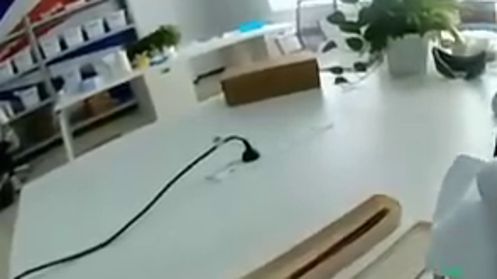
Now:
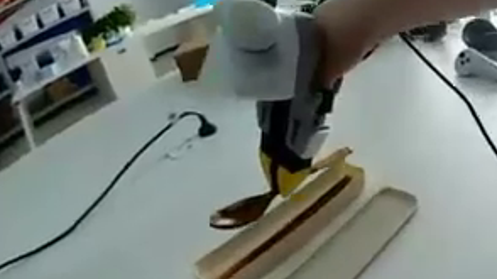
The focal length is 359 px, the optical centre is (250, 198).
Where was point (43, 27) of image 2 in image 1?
[87, 40]
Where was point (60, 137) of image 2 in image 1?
[100, 150]
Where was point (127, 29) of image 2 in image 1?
[172, 49]
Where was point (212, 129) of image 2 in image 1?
[255, 155]
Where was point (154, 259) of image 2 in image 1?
[193, 275]
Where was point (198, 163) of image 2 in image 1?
[241, 187]
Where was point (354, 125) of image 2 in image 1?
[393, 160]
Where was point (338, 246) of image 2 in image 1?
[373, 274]
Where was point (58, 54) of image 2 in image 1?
[101, 68]
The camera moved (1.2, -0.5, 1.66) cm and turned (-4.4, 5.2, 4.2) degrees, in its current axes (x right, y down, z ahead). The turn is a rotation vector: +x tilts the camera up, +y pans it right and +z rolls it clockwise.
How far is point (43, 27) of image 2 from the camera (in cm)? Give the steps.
In image 1: (87, 40)
Lens distortion: too large to triangulate
Depth: about 413.8 cm
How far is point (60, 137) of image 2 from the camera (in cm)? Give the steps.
In image 1: (100, 150)
Lens distortion: too large to triangulate
Depth: about 98.7 cm
